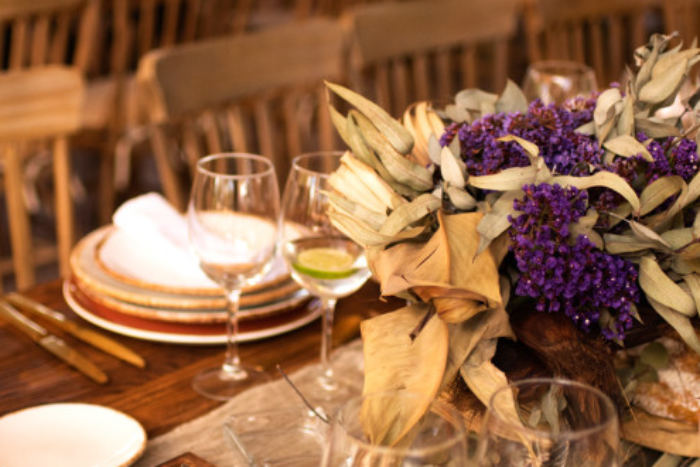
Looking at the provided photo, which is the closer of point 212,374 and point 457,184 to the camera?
point 457,184

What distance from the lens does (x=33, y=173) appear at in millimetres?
3071

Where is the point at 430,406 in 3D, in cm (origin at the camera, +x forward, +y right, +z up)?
(83, 6, -12)

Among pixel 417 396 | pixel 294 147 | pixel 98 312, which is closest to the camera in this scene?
pixel 417 396

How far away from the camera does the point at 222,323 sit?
1371mm

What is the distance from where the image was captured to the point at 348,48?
224cm

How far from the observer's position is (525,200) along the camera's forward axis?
1.02 metres

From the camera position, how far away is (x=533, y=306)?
109 cm

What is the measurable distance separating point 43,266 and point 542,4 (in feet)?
6.11

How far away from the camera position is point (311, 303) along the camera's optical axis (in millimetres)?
1459

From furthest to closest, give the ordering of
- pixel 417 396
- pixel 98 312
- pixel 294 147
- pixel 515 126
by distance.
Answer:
pixel 294 147 → pixel 98 312 → pixel 515 126 → pixel 417 396

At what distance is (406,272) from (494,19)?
62.5 inches

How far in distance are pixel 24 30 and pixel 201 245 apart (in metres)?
1.70

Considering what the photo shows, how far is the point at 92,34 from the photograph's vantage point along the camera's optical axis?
2996 millimetres

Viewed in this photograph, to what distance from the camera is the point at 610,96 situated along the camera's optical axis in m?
1.13

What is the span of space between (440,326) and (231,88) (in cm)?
108

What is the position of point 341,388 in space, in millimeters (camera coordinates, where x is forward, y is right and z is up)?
(1258, -9, -166)

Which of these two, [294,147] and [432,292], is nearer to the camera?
[432,292]

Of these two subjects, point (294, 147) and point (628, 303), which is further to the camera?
point (294, 147)

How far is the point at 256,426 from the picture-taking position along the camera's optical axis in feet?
3.84

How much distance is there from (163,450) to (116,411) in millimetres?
85

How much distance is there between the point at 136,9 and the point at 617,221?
111 inches

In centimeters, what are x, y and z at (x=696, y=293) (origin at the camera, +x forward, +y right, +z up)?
(104, 30, -5)
